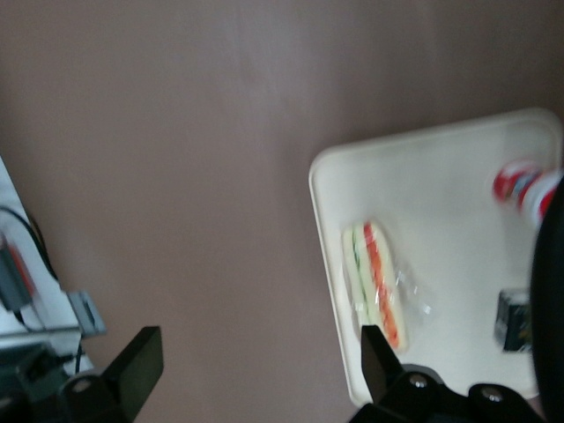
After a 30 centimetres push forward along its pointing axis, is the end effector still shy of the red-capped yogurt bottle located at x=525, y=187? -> Nope
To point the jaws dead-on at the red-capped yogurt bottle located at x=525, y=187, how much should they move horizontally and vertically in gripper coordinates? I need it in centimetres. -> 23.7 centimetres to the right and 5.5 centimetres up
